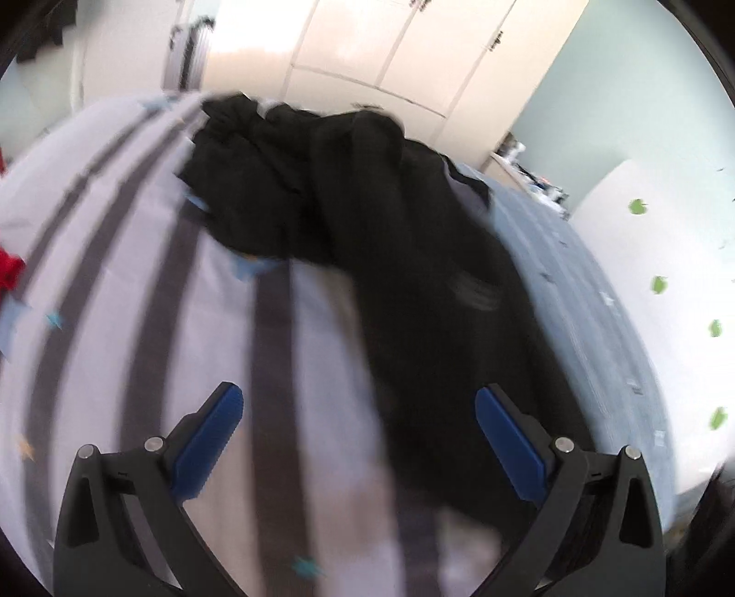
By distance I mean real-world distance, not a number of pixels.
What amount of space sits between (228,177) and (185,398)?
0.674 feet

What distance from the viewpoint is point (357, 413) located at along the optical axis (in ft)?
0.702

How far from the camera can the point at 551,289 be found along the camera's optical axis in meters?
0.501

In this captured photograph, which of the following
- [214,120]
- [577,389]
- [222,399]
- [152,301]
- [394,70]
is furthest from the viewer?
[394,70]

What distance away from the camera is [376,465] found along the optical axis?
192 mm

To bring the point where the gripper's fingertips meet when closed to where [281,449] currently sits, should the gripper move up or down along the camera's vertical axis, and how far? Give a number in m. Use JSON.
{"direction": "down", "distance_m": 0.071}

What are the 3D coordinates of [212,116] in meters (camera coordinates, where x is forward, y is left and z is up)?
(0.272, 0.192, 0.240)

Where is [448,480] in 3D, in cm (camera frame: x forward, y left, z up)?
(18.5, -7.0, -14.3)

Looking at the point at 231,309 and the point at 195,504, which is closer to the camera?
the point at 195,504

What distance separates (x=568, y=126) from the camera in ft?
3.661

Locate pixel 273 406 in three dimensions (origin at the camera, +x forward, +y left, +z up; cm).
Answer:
(19.3, 6.4, -7.8)

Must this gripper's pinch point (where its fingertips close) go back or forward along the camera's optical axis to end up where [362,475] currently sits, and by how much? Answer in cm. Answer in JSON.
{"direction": "forward", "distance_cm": 5.3}

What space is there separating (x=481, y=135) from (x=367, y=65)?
28.58 inches

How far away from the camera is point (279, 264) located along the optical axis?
276 millimetres

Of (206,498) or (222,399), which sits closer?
(222,399)

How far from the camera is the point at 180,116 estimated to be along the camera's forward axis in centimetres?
39.1

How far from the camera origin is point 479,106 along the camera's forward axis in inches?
43.52

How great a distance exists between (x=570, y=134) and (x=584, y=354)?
1539mm

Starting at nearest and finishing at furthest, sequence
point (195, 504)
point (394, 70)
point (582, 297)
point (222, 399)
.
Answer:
point (222, 399)
point (195, 504)
point (582, 297)
point (394, 70)

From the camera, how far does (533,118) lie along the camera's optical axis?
1355 millimetres

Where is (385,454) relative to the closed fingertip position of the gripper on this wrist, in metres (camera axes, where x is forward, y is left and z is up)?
(0.070, -0.021, -0.087)

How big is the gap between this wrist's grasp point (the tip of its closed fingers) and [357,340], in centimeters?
12.6

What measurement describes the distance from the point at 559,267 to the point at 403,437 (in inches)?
25.90

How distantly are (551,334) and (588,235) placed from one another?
41.45 inches

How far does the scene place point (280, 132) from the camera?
27.1 centimetres

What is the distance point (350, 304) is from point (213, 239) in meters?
0.159
